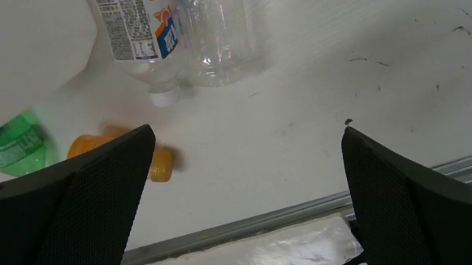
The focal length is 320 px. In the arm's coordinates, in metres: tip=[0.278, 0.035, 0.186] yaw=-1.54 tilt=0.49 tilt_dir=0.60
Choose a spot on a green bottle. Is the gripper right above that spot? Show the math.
Green bottle: pixel (22, 146)
Spot straight below the gripper: (305, 30)
Offset right in the image ≈ -0.373 m
Offset up in the image ≈ -0.185 m
Image right, in the arm's axes = (cos(yaw), sin(yaw)) = (cos(-1.54), sin(-1.54)) = (0.031, -1.000)
Image up, in the arm's axes = (-sin(yaw), cos(yaw)) = (1.000, 0.031)
Move = offset right * image right + offset up * image up = -0.373 * (0.031, -1.000) + (-0.185) * (1.000, 0.031) = (-0.197, 0.367) m
Goal = tip + move = (0.278, 0.035) + (-0.197, 0.367) = (0.081, 0.402) m
Length of the move = sqrt((-0.197)^2 + 0.367^2) = 0.417 m
Lined up (within 0.02 m)? 0.417 >= 0.02, so no
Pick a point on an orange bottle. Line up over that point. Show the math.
Orange bottle: pixel (161, 167)
Spot straight below the gripper: (305, 30)
Offset right in the image ≈ -0.160 m
Offset up in the image ≈ -0.178 m
Image right, in the arm's axes = (cos(yaw), sin(yaw)) = (cos(-1.54), sin(-1.54)) = (0.031, -1.000)
Image up, in the arm's axes = (-sin(yaw), cos(yaw)) = (1.000, 0.031)
Move = offset right * image right + offset up * image up = -0.160 * (0.031, -1.000) + (-0.178) * (1.000, 0.031) = (-0.183, 0.154) m
Goal = tip + move = (0.278, 0.035) + (-0.183, 0.154) = (0.095, 0.189) m
Length of the move = sqrt((-0.183)^2 + 0.154^2) = 0.239 m
Lined up before moving (within 0.02 m)? 0.239 >= 0.02, so no
